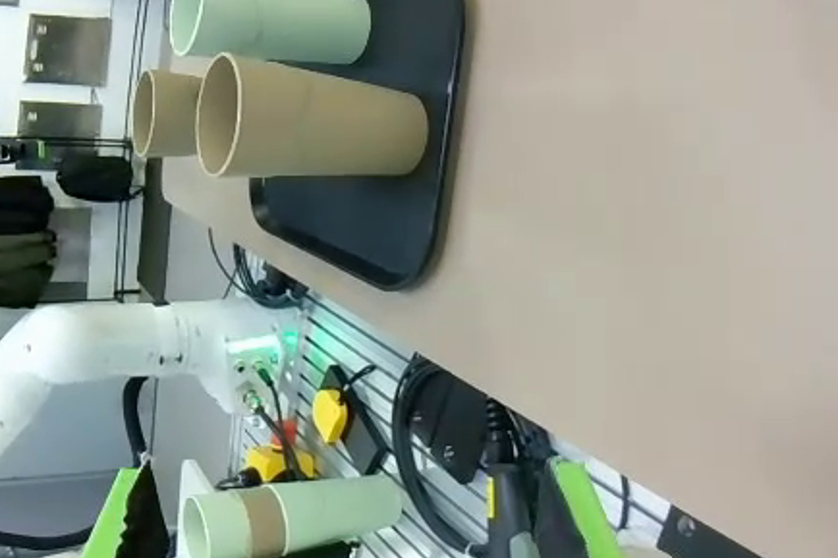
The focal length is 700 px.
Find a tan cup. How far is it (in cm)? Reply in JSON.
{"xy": [271, 120], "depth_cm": 44.3}
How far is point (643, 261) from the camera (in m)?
0.357
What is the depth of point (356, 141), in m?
0.487
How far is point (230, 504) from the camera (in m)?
0.714
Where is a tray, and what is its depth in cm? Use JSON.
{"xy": [373, 226], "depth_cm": 58.9}
